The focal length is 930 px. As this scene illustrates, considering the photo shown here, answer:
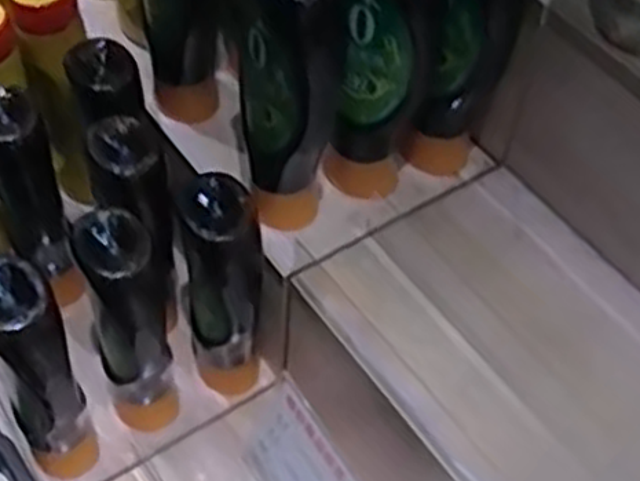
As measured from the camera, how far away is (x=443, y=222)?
2.242ft

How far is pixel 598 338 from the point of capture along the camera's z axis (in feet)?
2.059

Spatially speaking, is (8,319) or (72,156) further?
(72,156)

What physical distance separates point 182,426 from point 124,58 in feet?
0.962

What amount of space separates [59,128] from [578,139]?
1.561 feet

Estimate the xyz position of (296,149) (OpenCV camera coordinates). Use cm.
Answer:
(-1.5, -5.9, 60.1)

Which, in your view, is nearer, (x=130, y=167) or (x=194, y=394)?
(x=130, y=167)

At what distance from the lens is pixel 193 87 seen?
2.463 feet

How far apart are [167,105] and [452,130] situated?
8.99 inches

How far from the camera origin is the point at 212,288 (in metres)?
0.679

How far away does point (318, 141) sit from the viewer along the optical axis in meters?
0.611

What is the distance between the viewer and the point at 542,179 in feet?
2.346

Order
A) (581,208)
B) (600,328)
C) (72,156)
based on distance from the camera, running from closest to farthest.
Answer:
1. (600,328)
2. (581,208)
3. (72,156)

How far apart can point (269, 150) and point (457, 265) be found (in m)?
0.160

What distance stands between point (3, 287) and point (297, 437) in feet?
0.764

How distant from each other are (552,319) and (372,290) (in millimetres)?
125

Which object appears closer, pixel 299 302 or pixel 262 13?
pixel 262 13

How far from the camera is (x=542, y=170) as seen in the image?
2.335ft

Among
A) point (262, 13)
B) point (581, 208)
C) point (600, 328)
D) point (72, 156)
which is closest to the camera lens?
point (262, 13)

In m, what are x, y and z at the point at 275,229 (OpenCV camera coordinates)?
(-0.031, -0.008, 0.643)

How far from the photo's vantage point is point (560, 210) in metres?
0.712

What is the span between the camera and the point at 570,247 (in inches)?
26.87

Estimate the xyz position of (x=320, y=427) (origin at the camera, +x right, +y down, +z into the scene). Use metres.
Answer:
(0.000, 0.131, 0.647)
